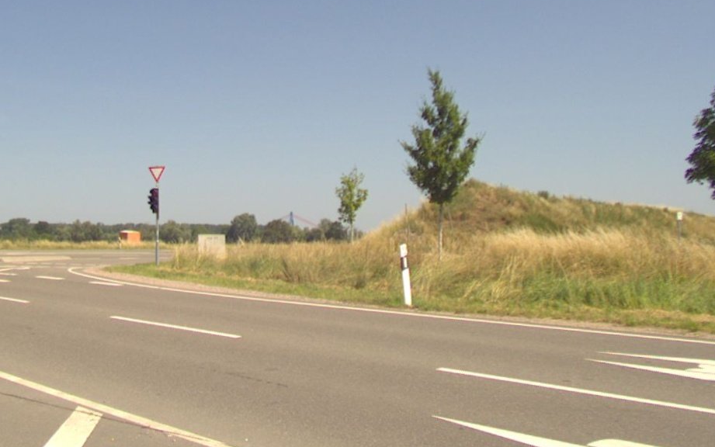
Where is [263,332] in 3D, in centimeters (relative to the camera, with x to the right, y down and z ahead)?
(-129, 146, 1064)

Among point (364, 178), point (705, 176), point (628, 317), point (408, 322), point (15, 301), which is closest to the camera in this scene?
point (408, 322)

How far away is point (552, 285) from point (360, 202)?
27.8 metres

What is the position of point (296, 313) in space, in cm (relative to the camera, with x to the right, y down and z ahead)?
(-103, 147, 1314)

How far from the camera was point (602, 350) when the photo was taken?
9.64m

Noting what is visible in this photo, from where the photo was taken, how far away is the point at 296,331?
1081 centimetres

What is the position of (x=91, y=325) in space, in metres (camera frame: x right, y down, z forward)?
(-3.92, 1.48, 11.02)

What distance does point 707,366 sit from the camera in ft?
28.2

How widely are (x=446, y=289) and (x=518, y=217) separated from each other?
30.5 metres

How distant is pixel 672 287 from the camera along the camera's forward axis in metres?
15.5

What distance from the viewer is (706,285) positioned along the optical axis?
15.5 m

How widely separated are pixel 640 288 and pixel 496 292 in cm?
257

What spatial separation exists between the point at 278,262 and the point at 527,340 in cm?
1262

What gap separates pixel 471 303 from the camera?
15.0 metres

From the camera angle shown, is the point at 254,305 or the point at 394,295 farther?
the point at 394,295

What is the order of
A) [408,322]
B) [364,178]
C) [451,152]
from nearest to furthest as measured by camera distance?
[408,322], [451,152], [364,178]

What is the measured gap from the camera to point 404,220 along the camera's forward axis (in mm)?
52300

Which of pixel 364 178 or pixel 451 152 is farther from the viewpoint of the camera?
pixel 364 178

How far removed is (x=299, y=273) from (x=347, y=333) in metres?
10.2

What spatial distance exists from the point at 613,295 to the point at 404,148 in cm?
820

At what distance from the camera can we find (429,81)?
22.8m

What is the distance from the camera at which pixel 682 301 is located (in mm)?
14948
